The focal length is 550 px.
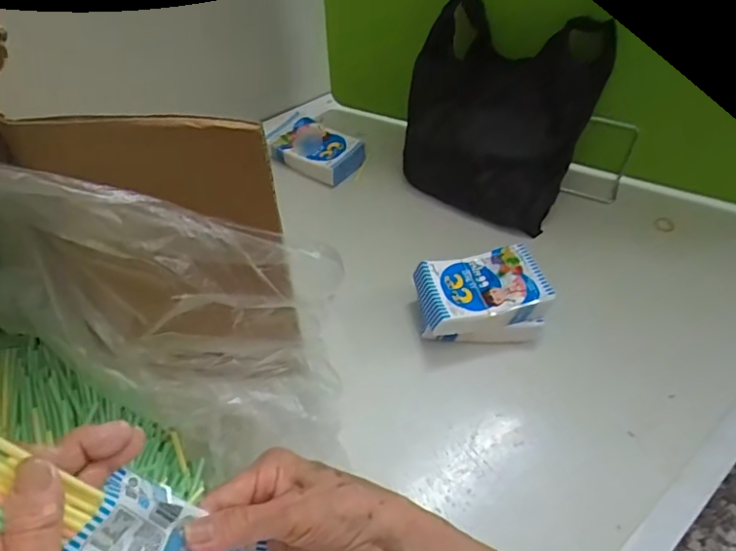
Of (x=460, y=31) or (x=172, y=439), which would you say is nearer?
(x=172, y=439)

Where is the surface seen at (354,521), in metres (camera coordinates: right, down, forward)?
(-0.008, 0.139, 0.311)

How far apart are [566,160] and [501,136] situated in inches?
3.19

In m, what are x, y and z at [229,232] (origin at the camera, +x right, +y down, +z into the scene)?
(-0.078, -0.025, 0.310)

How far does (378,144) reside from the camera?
0.663m

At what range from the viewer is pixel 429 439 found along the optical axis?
44.6 centimetres

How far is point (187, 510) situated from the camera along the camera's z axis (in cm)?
30.0

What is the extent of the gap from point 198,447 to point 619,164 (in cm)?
54.4

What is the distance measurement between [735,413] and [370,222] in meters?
0.445

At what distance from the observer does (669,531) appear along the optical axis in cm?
44.7

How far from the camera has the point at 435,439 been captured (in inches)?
17.54

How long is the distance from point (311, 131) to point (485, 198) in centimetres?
23.2

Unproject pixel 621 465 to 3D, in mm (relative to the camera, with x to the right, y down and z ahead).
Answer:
(210, 158, 453)

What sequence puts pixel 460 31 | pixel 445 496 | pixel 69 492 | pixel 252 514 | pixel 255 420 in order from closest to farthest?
pixel 69 492
pixel 252 514
pixel 255 420
pixel 445 496
pixel 460 31

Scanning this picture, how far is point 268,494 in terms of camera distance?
32.2cm

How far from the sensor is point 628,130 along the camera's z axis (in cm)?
62.3

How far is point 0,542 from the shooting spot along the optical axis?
22.9 centimetres

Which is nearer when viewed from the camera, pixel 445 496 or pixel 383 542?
pixel 383 542

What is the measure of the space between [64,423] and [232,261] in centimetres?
19.5

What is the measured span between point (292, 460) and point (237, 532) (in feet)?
0.168

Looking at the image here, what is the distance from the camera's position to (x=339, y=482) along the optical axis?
32.2cm

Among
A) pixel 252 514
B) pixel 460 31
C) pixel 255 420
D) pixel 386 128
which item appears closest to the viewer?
pixel 252 514

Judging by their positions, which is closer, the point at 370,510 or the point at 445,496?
the point at 370,510
